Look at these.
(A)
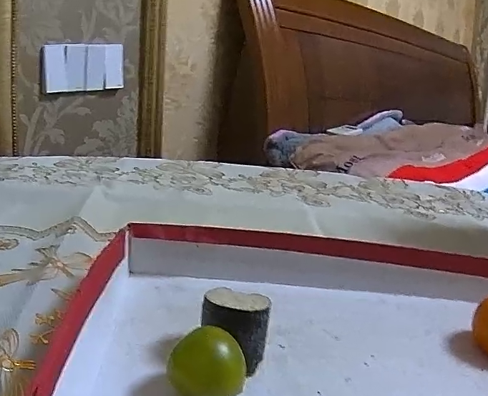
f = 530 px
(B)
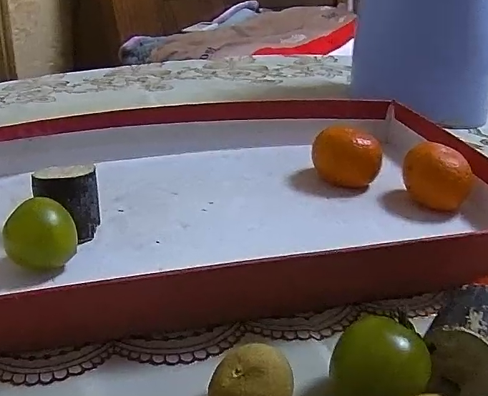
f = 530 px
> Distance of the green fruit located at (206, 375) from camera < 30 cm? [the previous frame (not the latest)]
Yes
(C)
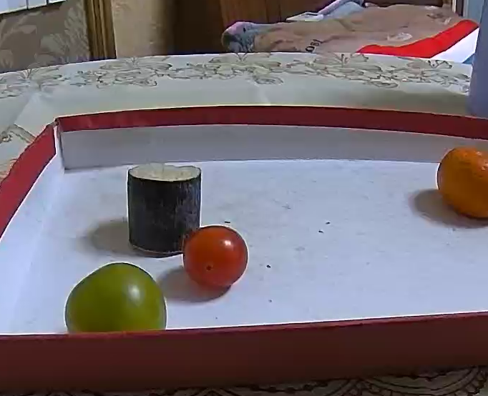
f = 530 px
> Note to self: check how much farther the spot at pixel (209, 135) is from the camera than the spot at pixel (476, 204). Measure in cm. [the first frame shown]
65.7 cm
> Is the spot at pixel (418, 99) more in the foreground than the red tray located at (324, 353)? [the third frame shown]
No
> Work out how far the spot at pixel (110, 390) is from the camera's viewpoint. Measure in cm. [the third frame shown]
16.1 cm
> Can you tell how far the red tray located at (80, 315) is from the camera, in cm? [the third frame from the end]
23.9 cm
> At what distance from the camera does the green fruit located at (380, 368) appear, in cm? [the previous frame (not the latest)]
15.9 cm
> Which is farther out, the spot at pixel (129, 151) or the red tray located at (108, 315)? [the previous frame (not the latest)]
The spot at pixel (129, 151)
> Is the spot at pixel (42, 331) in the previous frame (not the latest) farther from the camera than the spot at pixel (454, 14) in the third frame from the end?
No
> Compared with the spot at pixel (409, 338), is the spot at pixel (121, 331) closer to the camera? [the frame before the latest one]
No
